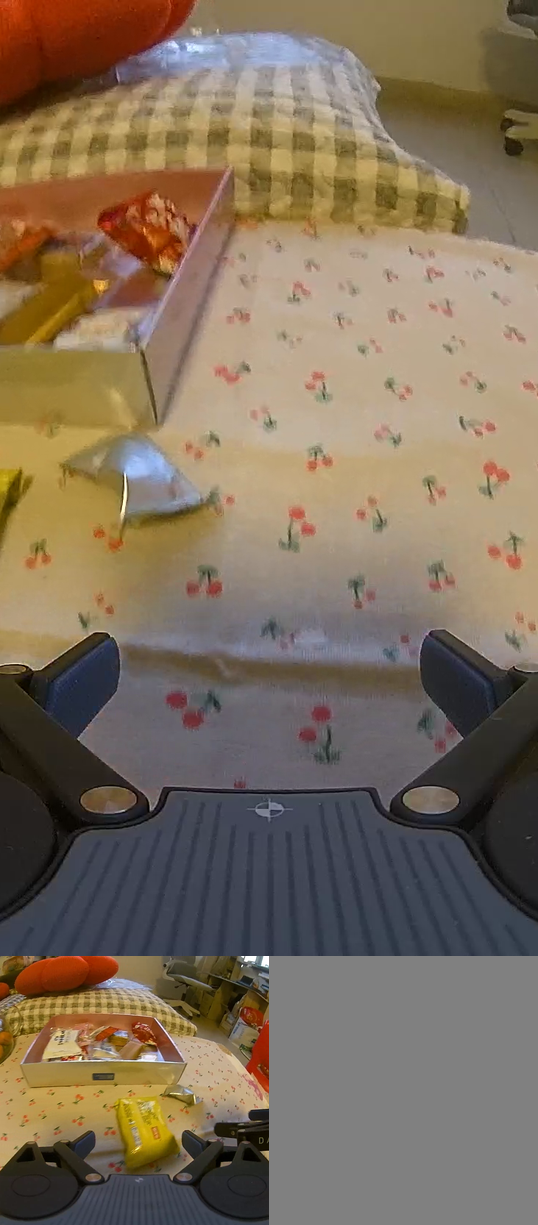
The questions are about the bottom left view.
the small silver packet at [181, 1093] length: 4.5 centimeters
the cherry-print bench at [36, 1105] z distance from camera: 16.6 centimeters
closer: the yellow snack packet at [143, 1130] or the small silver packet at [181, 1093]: the yellow snack packet
